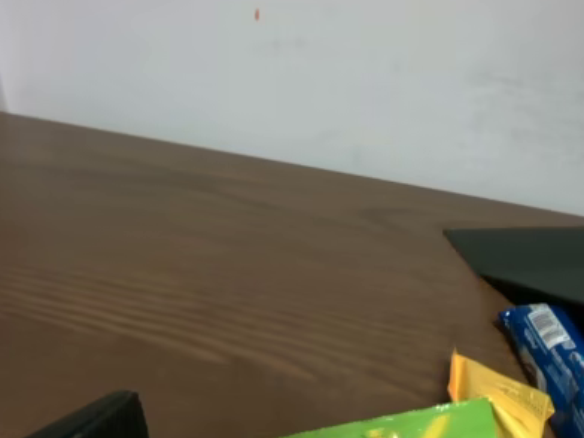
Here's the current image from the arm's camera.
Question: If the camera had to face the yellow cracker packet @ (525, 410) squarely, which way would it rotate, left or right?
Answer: Right

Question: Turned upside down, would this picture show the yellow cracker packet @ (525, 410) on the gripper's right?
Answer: No

